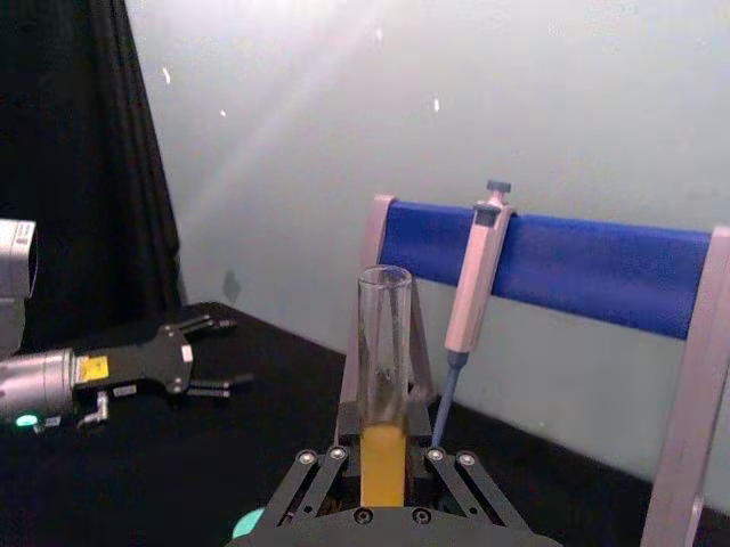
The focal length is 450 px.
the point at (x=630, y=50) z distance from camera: 365mm
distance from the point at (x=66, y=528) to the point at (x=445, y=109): 547mm
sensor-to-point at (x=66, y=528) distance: 395mm
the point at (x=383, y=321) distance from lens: 130mm
